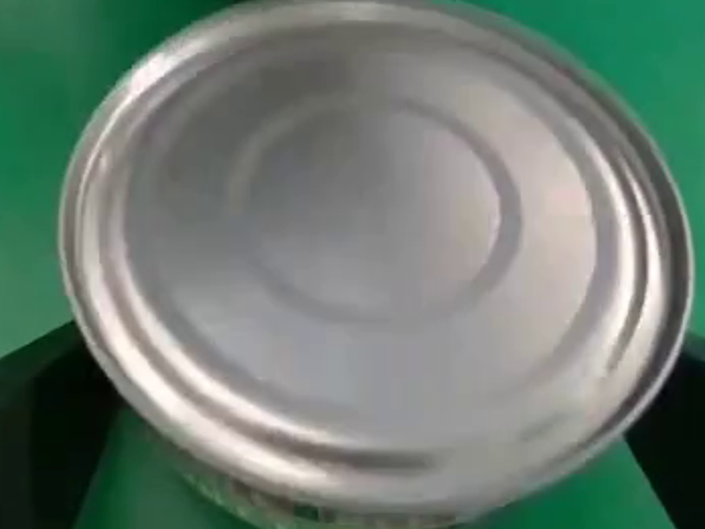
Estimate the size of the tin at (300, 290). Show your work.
Real size: about 9.0 cm
Edges: (114, 384), (637, 122)
Apparent size = sqrt((637 - 114)^2 + (384 - 122)^2) = 585 px
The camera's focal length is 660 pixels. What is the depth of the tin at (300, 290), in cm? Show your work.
Distance = focal length * real size / apparent size = 660 * 9.0 / 585 = 10.2 cm
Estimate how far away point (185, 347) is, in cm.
9.1
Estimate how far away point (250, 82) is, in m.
0.097
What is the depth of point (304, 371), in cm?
9.0
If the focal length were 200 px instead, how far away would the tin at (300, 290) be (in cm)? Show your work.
Distance = focal length * real size / apparent size = 200 * 9.0 / 585 = 3.1 cm
